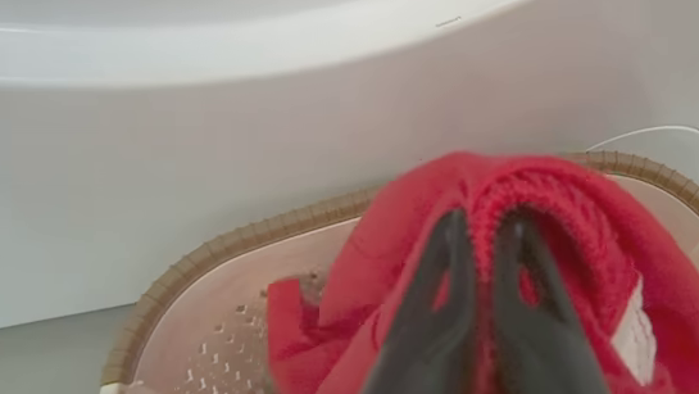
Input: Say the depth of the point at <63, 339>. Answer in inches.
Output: Around 16.9 in.
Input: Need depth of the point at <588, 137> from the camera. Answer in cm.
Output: Roughly 31.3 cm from the viewpoint.
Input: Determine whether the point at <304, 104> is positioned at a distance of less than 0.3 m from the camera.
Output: Yes
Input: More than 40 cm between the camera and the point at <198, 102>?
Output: No
